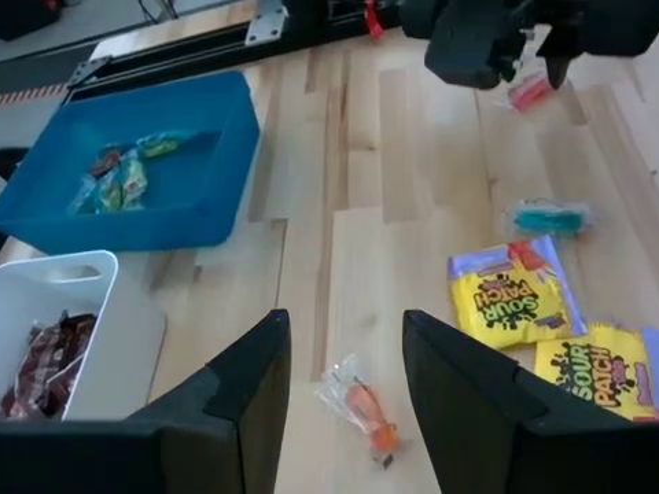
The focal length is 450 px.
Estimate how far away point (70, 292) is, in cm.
38.9
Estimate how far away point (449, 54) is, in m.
0.30
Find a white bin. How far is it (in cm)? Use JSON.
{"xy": [78, 283], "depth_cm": 37.7}
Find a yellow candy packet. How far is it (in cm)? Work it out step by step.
Location: (512, 301)
Endpoints: (456, 309), (566, 284)
Apparent span = sqrt((566 - 456)^2 + (309 - 284)^2) = 113 px
Real span ≈ 7.5 cm
Distance = focal length * real span / apparent span = 450 * 7.5 / 113 = 29.9 cm
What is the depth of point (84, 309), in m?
0.41
